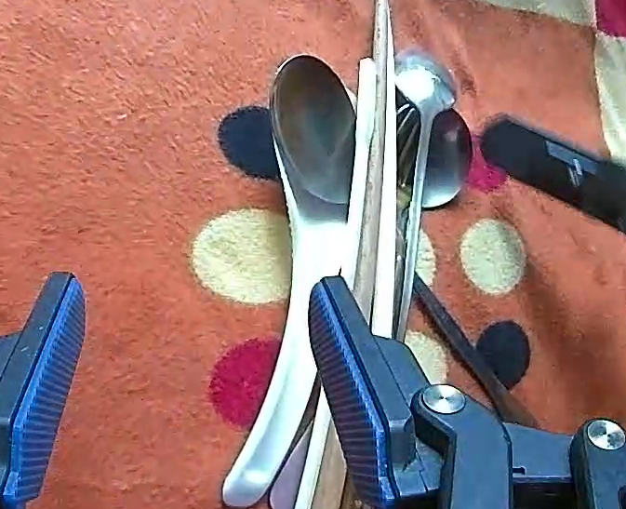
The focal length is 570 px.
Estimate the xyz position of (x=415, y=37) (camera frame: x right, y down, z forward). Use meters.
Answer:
(0.049, -0.096, 0.246)

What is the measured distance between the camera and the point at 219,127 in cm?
18.9

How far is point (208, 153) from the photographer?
18.5 centimetres

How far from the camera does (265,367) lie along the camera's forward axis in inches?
6.91

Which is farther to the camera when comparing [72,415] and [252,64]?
[252,64]

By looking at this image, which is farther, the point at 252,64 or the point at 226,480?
the point at 252,64

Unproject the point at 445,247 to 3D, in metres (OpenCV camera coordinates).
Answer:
(0.052, -0.001, 0.222)

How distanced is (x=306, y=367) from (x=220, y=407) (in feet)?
0.092

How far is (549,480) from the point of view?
0.264 ft

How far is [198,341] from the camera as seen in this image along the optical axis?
0.551ft

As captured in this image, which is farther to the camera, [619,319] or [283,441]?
[619,319]

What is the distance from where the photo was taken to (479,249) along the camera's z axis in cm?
23.0

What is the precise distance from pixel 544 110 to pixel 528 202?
6.2cm

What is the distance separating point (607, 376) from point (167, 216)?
8.61 inches

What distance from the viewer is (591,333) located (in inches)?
9.89

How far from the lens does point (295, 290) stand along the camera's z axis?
0.598 ft

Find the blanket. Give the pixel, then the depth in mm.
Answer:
(109, 122), 171 mm

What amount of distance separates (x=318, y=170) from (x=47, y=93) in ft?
0.304

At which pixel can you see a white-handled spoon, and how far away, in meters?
(286,382), 0.169 meters
